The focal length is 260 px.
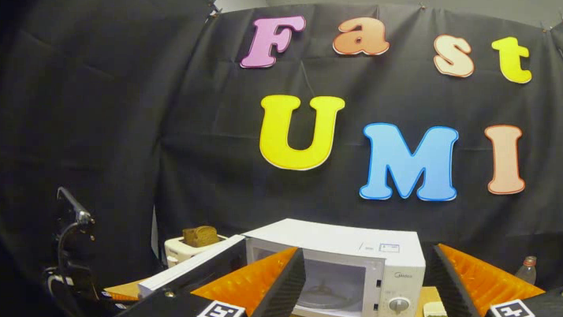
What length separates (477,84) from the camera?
2.319 ft

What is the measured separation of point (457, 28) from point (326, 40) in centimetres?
61.0

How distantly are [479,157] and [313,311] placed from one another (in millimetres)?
774

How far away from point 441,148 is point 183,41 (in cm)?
142.8

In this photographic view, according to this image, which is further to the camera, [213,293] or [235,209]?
[235,209]

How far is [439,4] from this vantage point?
166.4 centimetres

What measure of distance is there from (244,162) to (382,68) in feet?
2.261

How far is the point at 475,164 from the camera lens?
0.678m

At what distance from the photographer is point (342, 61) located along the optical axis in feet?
3.077

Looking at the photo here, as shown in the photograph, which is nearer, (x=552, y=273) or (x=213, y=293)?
(x=213, y=293)

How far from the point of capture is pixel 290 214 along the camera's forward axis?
3.052 feet

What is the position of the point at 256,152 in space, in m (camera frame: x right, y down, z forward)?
(-0.099, -0.025, 0.999)

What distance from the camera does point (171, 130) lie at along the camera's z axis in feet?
3.775

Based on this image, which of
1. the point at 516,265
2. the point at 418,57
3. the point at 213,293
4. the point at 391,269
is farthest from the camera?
the point at 418,57

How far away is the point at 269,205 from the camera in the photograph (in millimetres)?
965

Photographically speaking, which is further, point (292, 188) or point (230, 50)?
point (230, 50)

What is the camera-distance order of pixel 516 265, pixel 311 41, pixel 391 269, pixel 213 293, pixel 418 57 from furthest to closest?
pixel 311 41
pixel 418 57
pixel 516 265
pixel 391 269
pixel 213 293

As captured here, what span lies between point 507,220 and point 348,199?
1.942 ft

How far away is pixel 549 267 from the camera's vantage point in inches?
17.44

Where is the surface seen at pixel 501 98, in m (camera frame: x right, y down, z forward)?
(0.805, -0.262, 0.658)

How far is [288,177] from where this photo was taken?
95.0cm

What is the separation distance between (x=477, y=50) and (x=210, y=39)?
1.326 m

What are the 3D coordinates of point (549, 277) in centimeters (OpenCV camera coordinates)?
(91.1, 56.4, 43.1)
